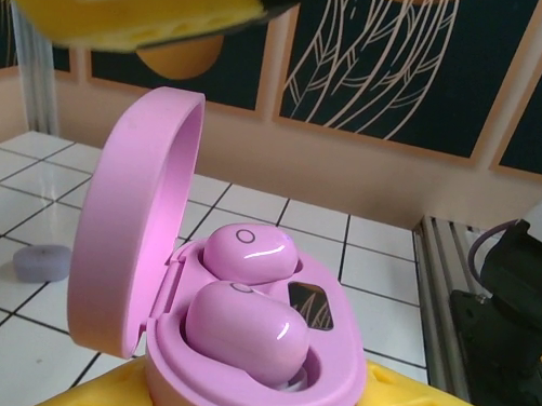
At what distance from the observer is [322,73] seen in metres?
0.687

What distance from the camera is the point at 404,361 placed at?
43.3 centimetres

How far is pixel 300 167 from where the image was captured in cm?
75.6

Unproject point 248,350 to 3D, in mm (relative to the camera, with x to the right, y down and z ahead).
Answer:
(-4, 23, 65)

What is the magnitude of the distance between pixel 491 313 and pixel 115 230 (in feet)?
1.498

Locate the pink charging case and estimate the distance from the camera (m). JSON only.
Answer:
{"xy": [329, 393], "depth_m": 0.064}

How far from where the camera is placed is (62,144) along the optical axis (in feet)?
2.445

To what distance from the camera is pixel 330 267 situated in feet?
1.825

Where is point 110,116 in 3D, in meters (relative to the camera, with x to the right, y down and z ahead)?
(-0.301, -0.163, 0.791)

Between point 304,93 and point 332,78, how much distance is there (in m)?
0.049

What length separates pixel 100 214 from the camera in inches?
2.44

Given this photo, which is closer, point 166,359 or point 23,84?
point 166,359

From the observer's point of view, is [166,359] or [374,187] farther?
[374,187]

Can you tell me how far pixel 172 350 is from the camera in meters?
0.066

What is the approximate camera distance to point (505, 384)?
1.346ft

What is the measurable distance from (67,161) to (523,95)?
70.1 cm

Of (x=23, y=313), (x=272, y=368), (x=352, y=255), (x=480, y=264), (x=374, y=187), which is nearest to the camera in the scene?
(x=272, y=368)

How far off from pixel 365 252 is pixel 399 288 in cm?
7.9
